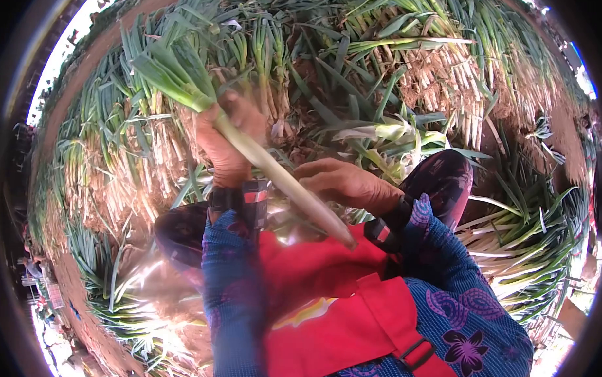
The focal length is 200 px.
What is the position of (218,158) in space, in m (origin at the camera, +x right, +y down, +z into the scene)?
(-0.111, -0.041, 0.255)

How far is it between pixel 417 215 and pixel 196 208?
0.427 meters

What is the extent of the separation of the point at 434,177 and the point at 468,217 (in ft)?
2.248

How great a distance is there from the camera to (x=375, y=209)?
0.285 meters

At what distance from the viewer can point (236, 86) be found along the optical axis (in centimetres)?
68.2

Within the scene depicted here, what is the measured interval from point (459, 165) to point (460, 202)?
0.261 ft

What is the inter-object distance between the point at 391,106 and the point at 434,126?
0.242m

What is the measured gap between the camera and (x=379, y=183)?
0.289m

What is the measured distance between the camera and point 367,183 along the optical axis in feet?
0.904

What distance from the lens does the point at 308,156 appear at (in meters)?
0.777

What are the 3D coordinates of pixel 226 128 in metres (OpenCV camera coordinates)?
(-0.103, -0.083, 0.257)

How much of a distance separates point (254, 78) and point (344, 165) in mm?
647

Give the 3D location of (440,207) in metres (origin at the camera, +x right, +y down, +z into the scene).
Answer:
(0.287, 0.036, 0.341)

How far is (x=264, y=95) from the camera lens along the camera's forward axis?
2.324 ft

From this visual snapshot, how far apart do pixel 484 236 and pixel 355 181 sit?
91.6 cm

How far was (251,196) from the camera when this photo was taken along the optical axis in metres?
0.254

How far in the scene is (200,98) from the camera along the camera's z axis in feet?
0.802

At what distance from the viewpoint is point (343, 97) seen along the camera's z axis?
2.681 ft
